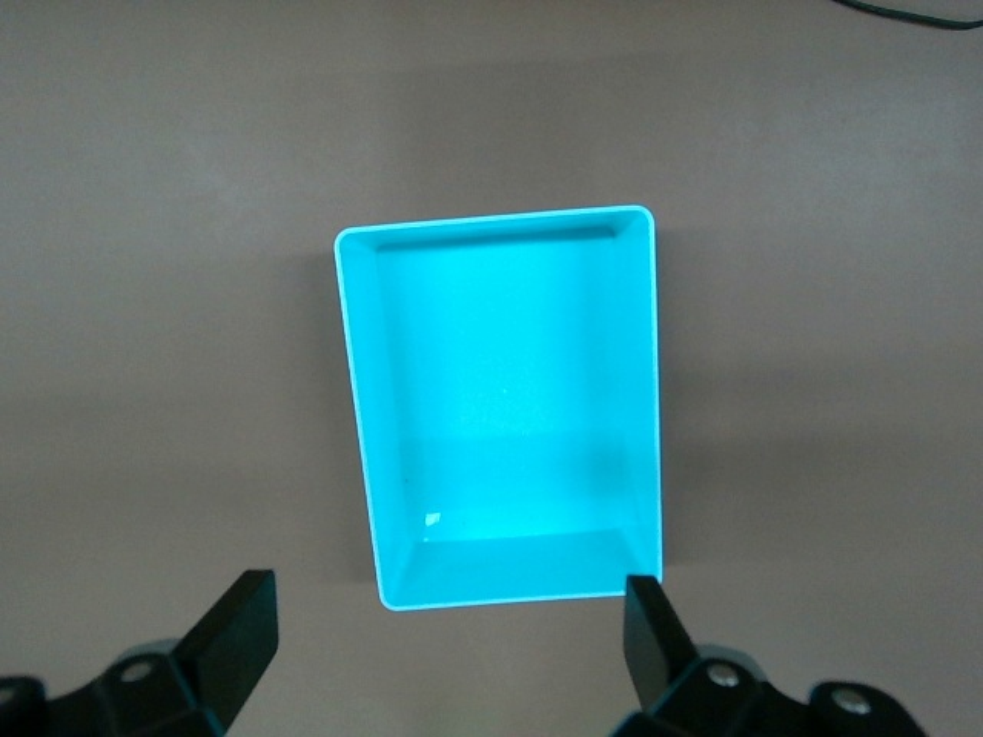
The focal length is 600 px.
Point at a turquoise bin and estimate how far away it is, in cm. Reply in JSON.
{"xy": [499, 330], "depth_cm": 55.0}
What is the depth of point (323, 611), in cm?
61.6
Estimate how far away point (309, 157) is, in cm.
52.8
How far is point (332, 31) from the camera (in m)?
0.508
